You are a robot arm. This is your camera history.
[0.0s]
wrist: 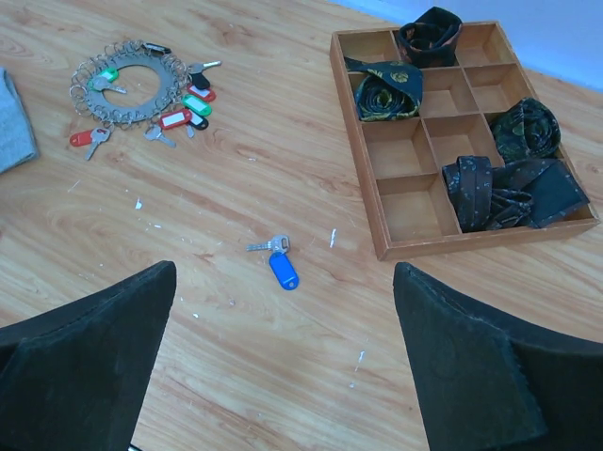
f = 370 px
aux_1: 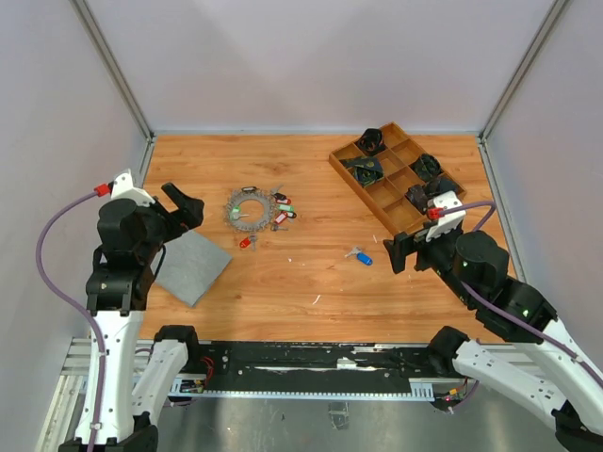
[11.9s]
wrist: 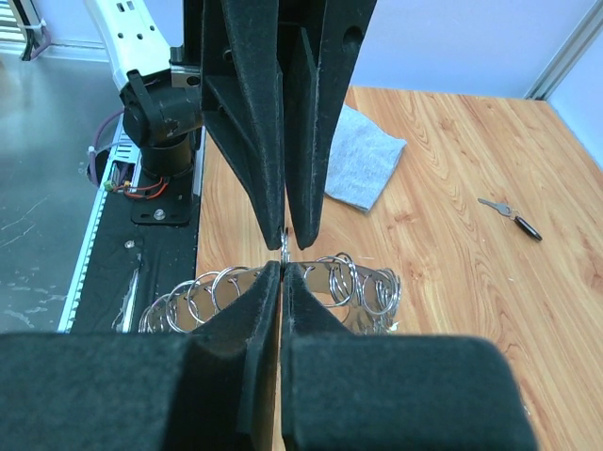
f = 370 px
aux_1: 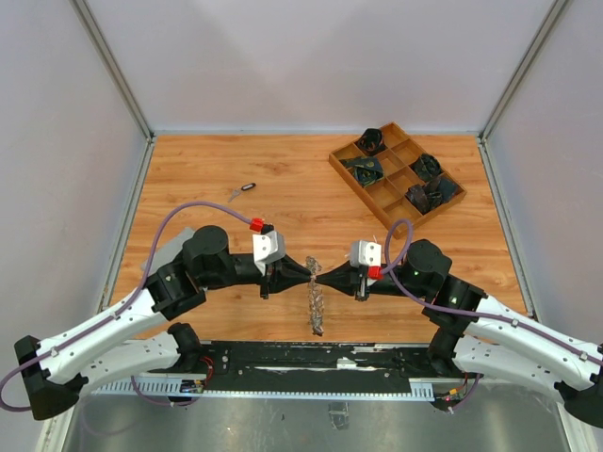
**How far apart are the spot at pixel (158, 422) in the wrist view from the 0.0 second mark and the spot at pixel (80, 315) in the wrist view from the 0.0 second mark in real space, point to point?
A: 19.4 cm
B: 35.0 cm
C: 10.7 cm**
B

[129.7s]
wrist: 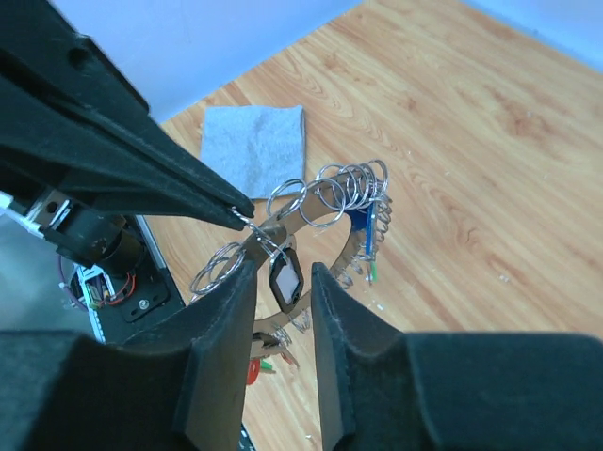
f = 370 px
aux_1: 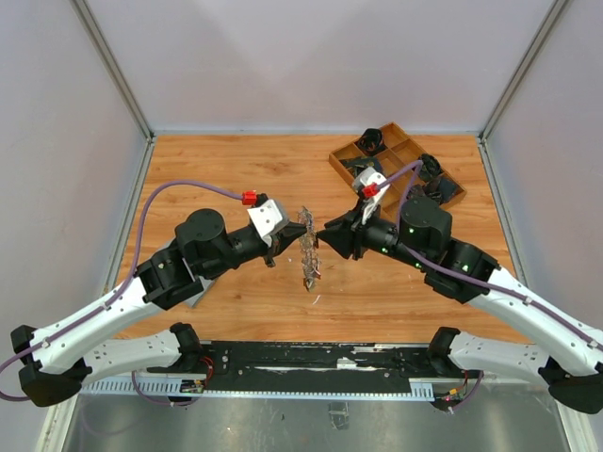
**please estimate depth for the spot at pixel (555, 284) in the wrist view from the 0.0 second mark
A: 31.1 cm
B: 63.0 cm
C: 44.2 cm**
C

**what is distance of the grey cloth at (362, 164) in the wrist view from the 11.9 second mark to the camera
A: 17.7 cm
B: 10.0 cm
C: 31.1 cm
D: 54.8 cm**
D

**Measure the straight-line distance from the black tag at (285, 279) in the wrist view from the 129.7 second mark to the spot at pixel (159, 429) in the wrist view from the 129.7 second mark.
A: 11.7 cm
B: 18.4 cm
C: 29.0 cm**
A

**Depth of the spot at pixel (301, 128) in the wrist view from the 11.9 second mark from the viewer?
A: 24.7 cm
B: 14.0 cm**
B

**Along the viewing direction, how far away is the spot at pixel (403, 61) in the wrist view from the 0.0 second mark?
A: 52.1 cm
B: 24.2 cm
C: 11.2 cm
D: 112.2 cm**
A

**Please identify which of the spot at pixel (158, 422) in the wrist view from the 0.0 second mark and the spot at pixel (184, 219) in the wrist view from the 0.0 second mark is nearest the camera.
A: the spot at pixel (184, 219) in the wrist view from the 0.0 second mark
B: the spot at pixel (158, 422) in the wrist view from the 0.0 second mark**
B

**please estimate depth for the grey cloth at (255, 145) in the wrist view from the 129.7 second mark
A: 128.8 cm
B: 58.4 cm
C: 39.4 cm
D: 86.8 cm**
B

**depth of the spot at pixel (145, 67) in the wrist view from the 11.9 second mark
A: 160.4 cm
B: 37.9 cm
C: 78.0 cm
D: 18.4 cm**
B

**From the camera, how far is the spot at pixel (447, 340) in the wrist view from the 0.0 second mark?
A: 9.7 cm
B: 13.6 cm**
A

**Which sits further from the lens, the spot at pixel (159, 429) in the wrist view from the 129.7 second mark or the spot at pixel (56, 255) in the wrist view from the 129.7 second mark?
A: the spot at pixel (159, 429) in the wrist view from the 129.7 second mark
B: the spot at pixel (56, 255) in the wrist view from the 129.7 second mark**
B

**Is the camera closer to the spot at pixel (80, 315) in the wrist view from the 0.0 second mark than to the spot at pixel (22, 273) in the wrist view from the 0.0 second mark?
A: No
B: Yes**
B

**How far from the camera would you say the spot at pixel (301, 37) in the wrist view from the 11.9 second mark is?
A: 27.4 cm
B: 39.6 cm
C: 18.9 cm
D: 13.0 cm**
D

